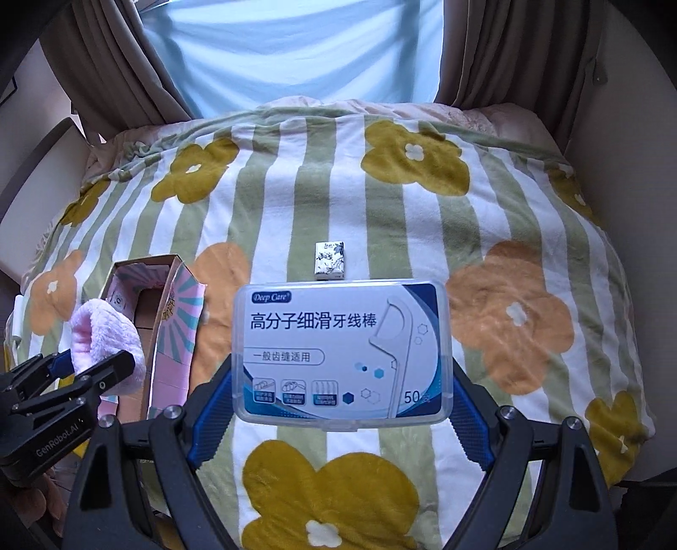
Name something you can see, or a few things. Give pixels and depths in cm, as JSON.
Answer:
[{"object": "floss box", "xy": [342, 351], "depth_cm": 8.9}]

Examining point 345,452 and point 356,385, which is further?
point 345,452

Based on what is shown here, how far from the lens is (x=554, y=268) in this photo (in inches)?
14.96

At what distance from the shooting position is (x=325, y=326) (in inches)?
3.60

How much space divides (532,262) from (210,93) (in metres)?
1.245

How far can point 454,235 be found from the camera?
16.97 inches

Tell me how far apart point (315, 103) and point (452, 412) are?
0.788 m

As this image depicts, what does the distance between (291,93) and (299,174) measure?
651 mm

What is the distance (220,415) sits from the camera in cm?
8.1

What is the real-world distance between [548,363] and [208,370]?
0.566 meters

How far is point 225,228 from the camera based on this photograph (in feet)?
1.592

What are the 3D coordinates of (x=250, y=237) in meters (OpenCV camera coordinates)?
(-0.170, -0.101, 0.478)

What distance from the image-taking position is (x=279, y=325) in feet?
0.306

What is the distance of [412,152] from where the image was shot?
51.0cm

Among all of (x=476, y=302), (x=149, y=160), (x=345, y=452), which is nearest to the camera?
(x=345, y=452)

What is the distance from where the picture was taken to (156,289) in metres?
0.423

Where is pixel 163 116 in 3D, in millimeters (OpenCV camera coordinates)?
(-707, -697, 695)
